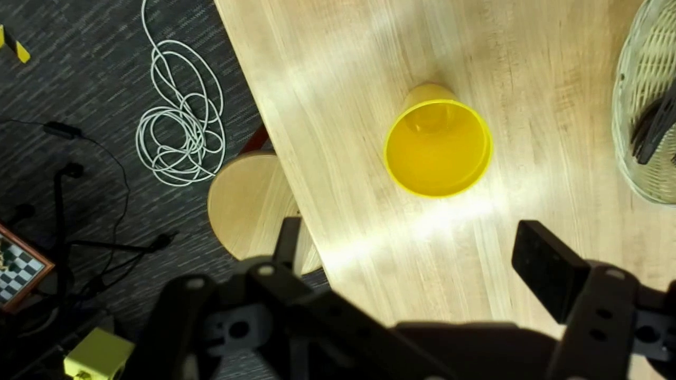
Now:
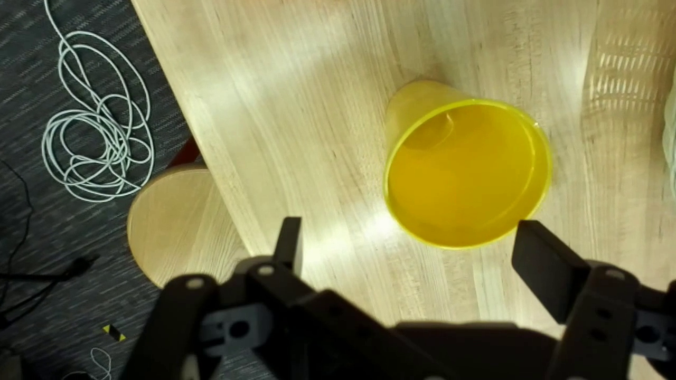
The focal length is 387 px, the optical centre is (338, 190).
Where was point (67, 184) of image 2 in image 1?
[155, 170]
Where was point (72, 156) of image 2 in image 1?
[159, 146]
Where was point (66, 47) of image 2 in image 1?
[157, 54]
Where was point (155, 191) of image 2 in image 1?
[230, 172]
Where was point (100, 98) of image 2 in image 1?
[183, 96]
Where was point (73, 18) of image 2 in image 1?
[163, 29]
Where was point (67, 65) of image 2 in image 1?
[158, 68]
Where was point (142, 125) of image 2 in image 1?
[216, 120]
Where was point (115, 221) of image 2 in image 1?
[191, 203]
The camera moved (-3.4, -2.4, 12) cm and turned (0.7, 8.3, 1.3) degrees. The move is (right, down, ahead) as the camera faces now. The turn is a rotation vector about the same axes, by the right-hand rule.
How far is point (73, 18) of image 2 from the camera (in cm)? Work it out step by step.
Match in image 1: (163, 29)
Lens distortion: small
Corrected for the turn = (163, 29) rotated by (-0.7, -8.3, -1.3) degrees = (87, 27)
Disparity in x = 87 - 73 = 14 px
Pixels from centre = 87 - 338 = -251 px
Depth = (focal length * move right - pixels from centre * move ahead) / disparity = (387 * (-3.4) - (-251) * 12) / 14 = (-1315.8 - (-3012)) / 14 = 1696.2 / 14 = 121.2 cm
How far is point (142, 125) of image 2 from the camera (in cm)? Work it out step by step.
Match in image 1: (216, 120)
Lens distortion: small
Corrected for the turn = (216, 120) rotated by (-0.7, -8.3, -1.3) degrees = (150, 124)
Disparity in x = 150 - 142 = 8 px, too small to triangulate
Estimated depth ≈ 134.7 cm
